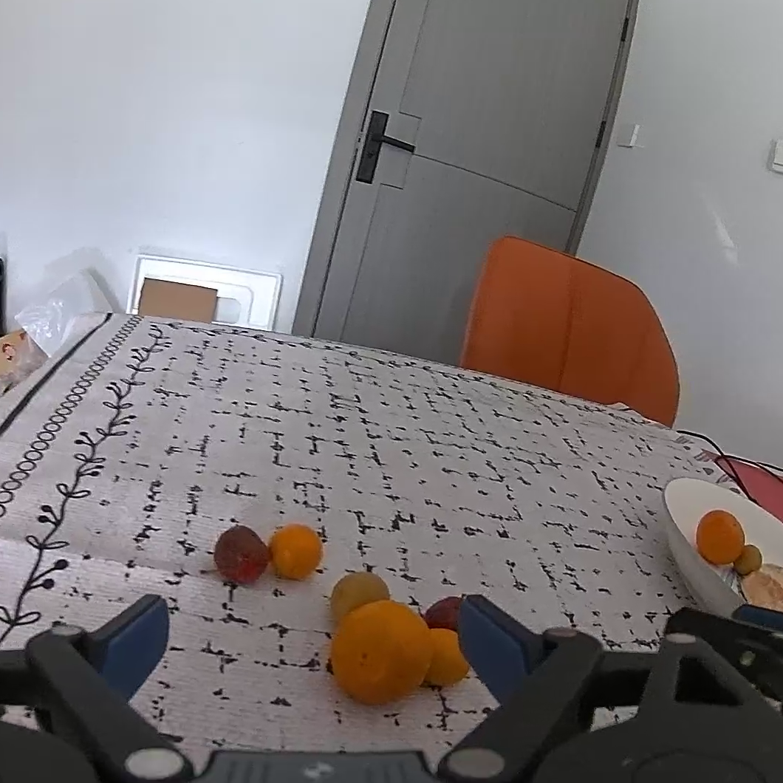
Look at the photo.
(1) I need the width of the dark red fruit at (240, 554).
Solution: About 2.4 centimetres.
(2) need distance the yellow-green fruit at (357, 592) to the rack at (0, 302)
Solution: About 186.7 centimetres.
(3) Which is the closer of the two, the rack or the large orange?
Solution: The large orange.
